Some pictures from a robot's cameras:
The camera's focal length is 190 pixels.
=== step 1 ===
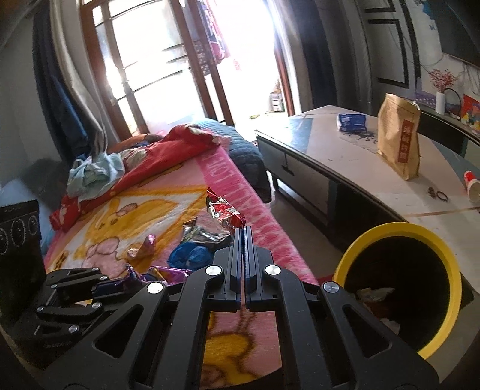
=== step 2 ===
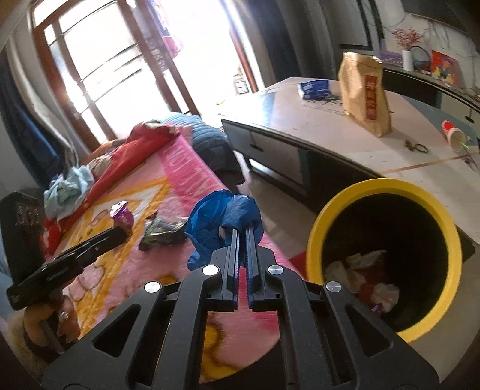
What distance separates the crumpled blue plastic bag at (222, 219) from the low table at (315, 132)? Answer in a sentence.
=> distance from the crumpled blue plastic bag at (222, 219) to the low table at (315, 132) is roughly 553 mm
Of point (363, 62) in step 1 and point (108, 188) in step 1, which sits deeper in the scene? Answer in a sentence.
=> For point (363, 62) in step 1 versus point (108, 188) in step 1, the deeper object is point (363, 62) in step 1.
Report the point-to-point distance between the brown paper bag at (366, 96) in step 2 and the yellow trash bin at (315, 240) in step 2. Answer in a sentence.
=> The actual distance between the brown paper bag at (366, 96) in step 2 and the yellow trash bin at (315, 240) in step 2 is close to 461 mm.
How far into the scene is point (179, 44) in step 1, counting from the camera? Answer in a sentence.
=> The camera is separated from point (179, 44) in step 1 by 1197 mm.
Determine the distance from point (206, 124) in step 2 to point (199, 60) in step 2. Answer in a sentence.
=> Going straight from point (206, 124) in step 2 to point (199, 60) in step 2 covers 1737 mm.
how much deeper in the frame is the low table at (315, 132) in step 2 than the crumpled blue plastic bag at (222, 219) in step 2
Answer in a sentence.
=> Behind the crumpled blue plastic bag at (222, 219) in step 2, at a greater camera distance, sits the low table at (315, 132) in step 2, by 433 mm.
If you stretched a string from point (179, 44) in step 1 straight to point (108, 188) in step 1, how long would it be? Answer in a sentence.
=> The 3D distance between point (179, 44) in step 1 and point (108, 188) in step 1 comes to 1467 mm.
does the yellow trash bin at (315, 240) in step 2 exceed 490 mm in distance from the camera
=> no
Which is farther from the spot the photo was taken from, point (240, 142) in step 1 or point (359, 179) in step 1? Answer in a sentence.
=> Between point (240, 142) in step 1 and point (359, 179) in step 1, the object deeper in the scene is point (240, 142) in step 1.
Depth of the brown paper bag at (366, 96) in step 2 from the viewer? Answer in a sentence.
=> From the look of it, the brown paper bag at (366, 96) in step 2 is 394 mm from the camera.
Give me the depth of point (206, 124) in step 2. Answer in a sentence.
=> The distance from the camera to point (206, 124) in step 2 is 921 mm.
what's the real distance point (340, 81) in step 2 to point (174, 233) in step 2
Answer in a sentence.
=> Measured point to point, point (340, 81) in step 2 and point (174, 233) in step 2 are 670 mm apart.
